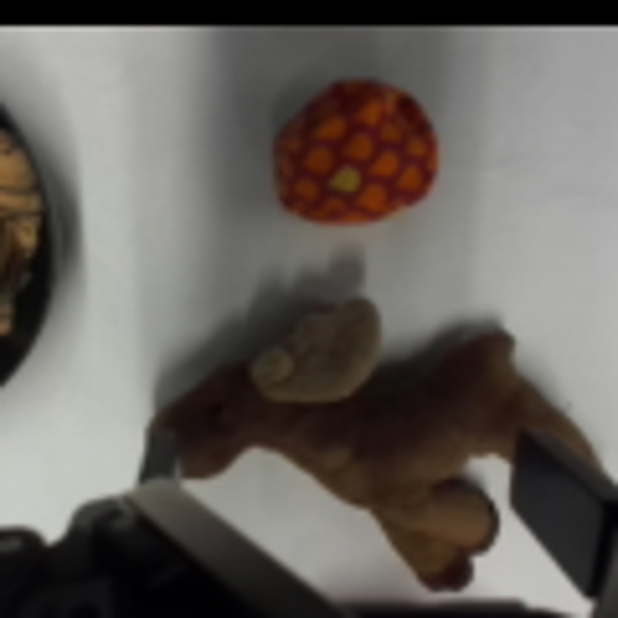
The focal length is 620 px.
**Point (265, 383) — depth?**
It's roughly 10.9 inches from the lens.

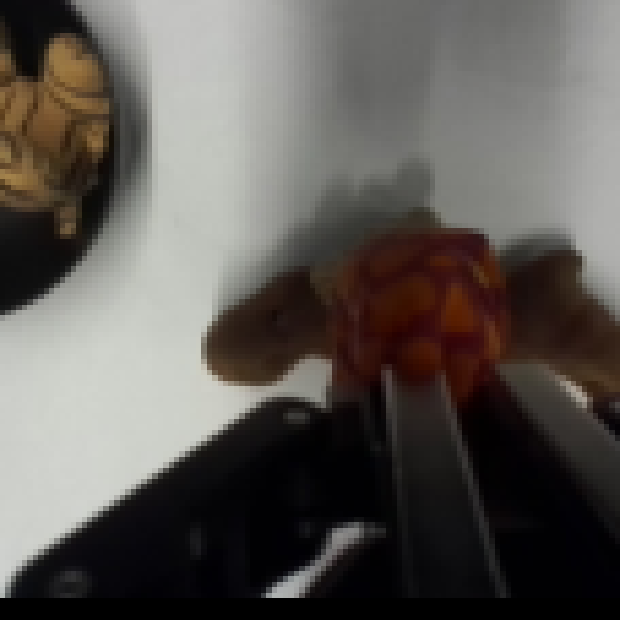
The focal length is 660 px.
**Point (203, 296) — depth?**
It's roughly 13.7 inches from the lens.

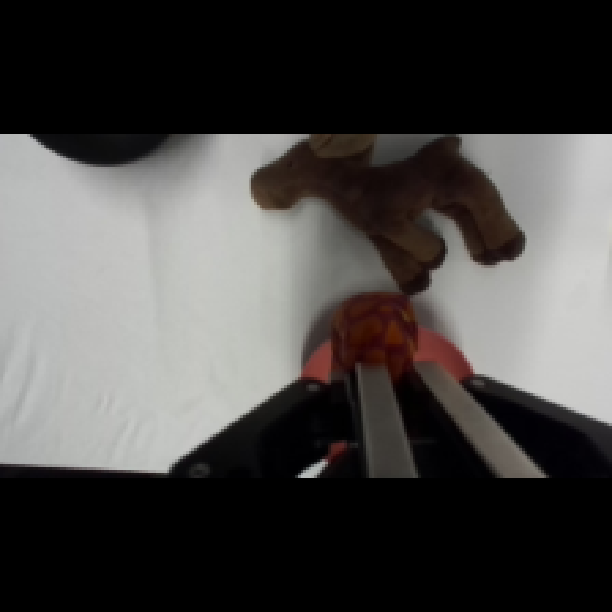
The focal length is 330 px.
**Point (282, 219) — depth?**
It's roughly 13.1 inches from the lens.

